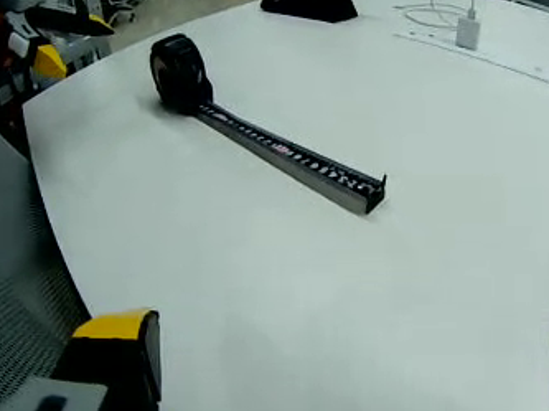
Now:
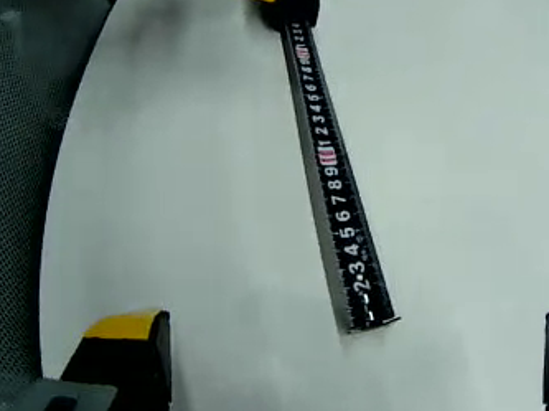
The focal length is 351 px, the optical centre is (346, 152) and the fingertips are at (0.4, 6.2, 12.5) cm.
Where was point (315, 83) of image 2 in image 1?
[249, 129]
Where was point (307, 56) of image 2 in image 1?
[225, 118]
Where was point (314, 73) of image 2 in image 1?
[242, 124]
